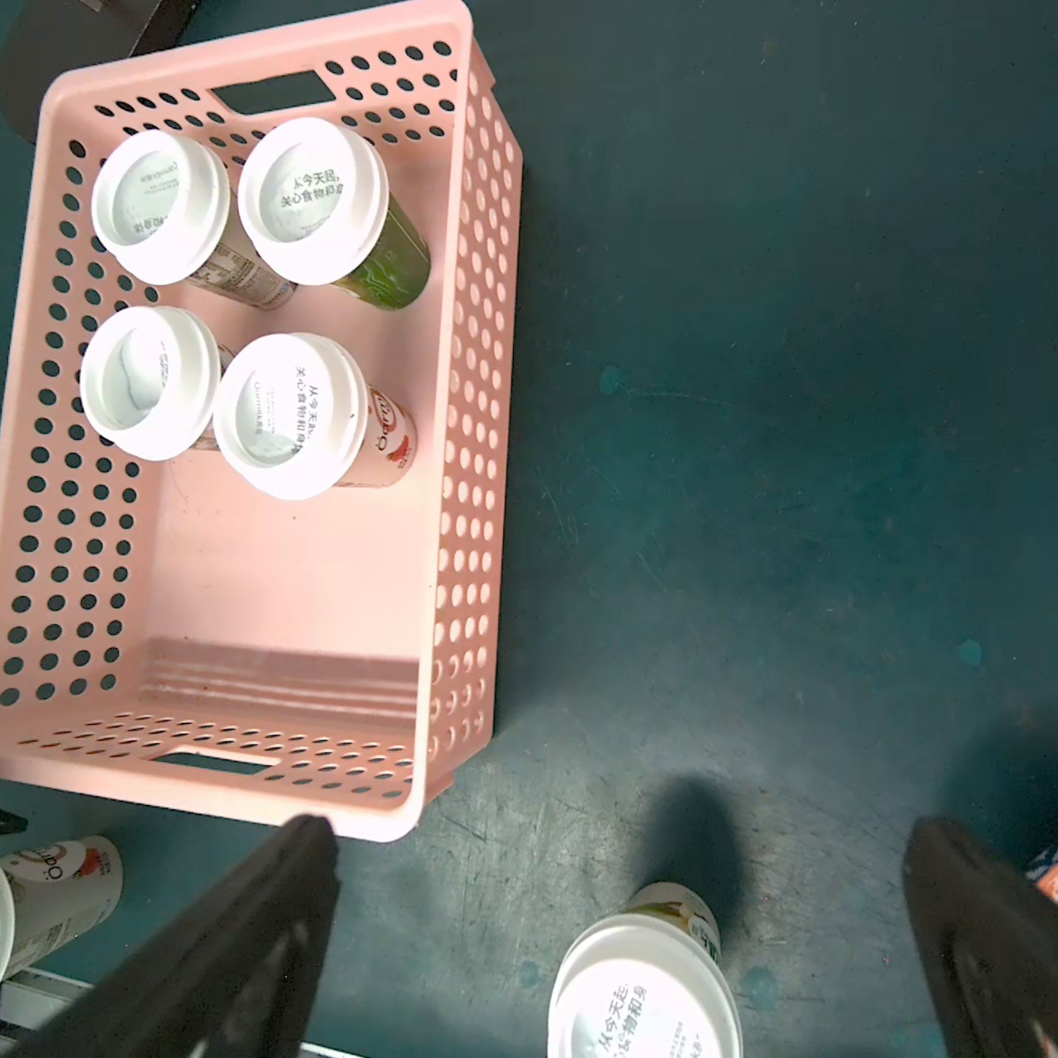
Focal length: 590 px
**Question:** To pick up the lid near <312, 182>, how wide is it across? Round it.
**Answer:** My estimate is 0.07 metres.

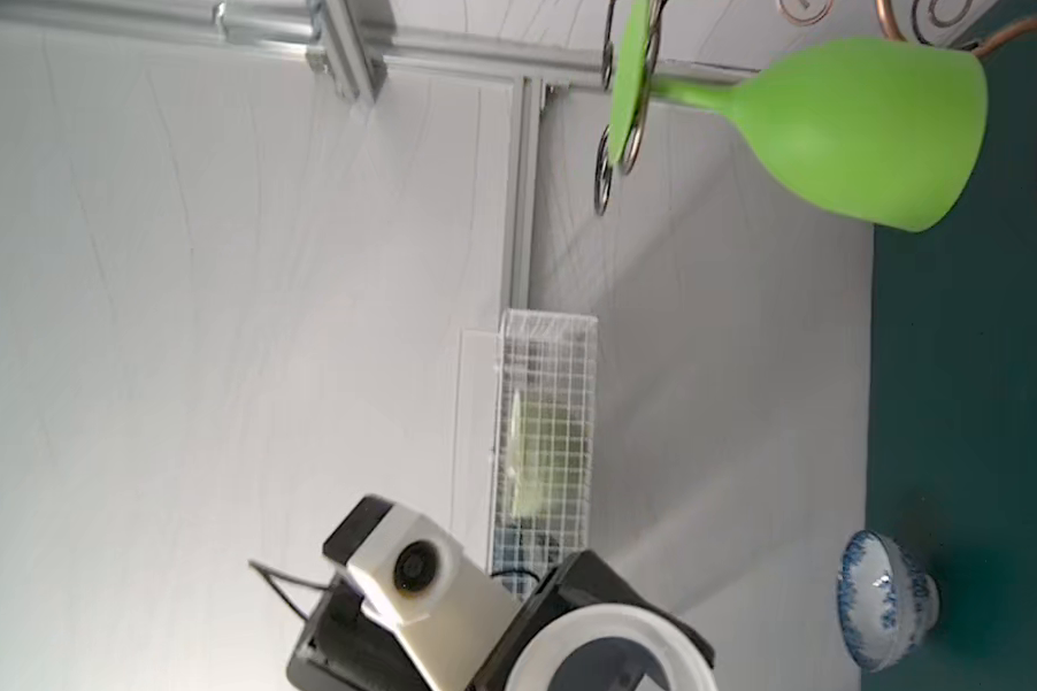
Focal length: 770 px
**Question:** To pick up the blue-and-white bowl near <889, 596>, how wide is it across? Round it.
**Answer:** My estimate is 0.09 metres.

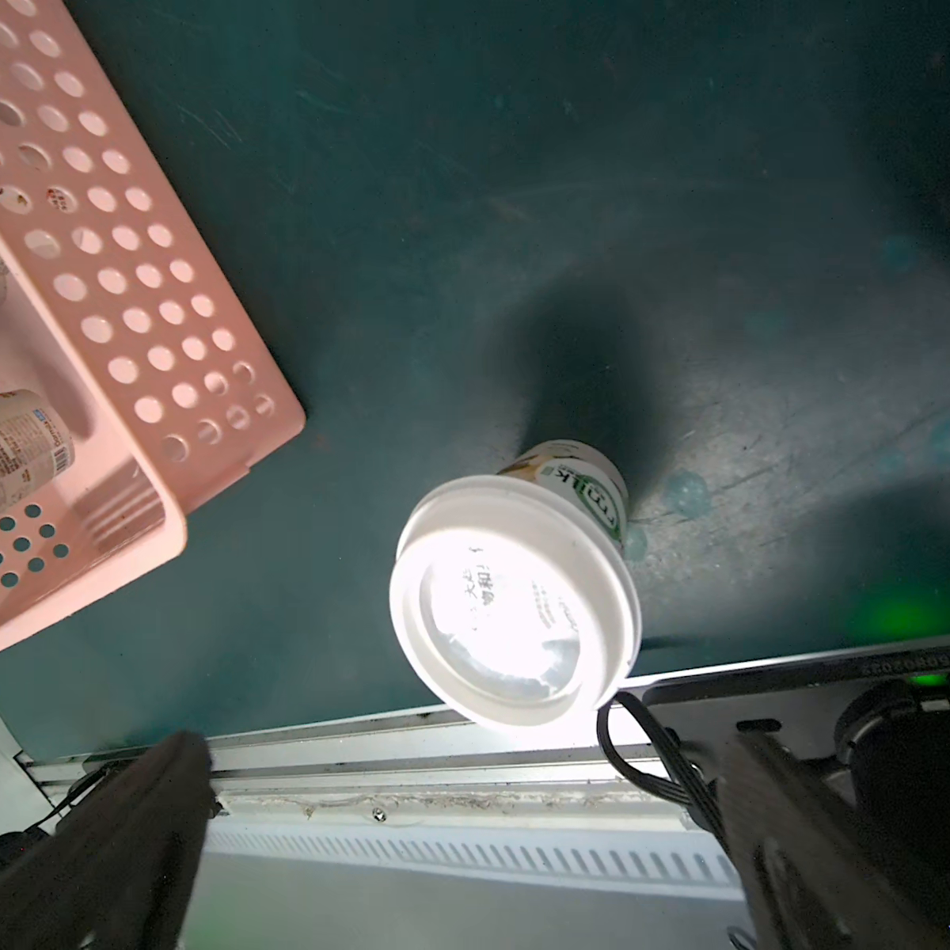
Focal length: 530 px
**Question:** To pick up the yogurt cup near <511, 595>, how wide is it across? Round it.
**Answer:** My estimate is 0.07 metres.

